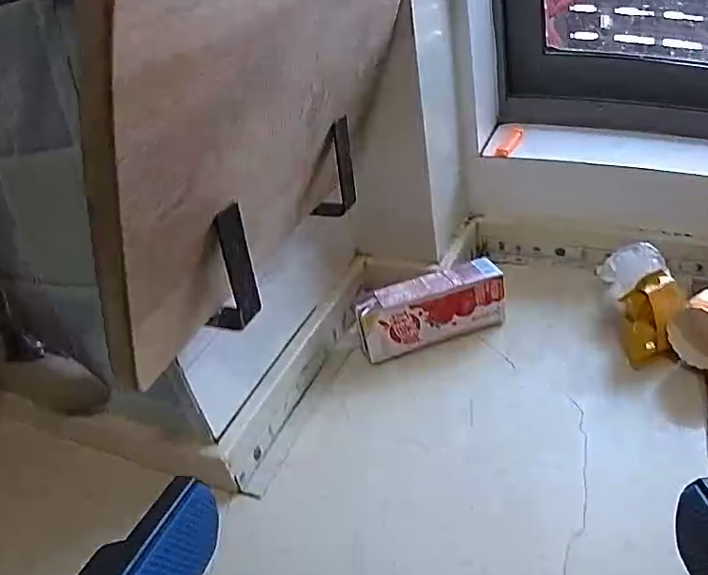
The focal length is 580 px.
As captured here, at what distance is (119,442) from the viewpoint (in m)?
0.455

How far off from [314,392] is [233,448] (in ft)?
0.350

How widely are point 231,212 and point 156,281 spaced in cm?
6.4

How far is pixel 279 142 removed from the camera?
1.134ft

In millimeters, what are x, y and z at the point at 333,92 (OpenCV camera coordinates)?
(-17, -135, 388)

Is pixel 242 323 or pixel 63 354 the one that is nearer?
pixel 242 323

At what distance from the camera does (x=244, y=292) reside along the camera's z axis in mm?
342

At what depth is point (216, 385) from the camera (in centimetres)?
41.2

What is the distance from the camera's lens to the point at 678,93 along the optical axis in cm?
59.0

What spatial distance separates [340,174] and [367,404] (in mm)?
188

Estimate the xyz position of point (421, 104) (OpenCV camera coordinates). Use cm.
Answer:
(5.4, -15.7, 48.0)

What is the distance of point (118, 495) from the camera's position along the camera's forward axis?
17.06 inches

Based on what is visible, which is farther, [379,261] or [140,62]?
[379,261]

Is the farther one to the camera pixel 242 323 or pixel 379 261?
pixel 379 261

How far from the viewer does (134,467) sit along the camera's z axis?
0.458 meters

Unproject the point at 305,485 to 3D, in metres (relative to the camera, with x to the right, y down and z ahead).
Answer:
(-0.039, 0.146, 0.415)

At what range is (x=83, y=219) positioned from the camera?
32.3 centimetres

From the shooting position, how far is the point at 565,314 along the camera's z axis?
528 mm

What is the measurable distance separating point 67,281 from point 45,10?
0.604 feet

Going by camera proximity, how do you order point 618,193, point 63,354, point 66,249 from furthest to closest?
point 618,193 → point 63,354 → point 66,249

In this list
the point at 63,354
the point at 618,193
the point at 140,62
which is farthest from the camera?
the point at 618,193

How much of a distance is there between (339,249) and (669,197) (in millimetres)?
340

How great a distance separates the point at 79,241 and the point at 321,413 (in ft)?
0.796
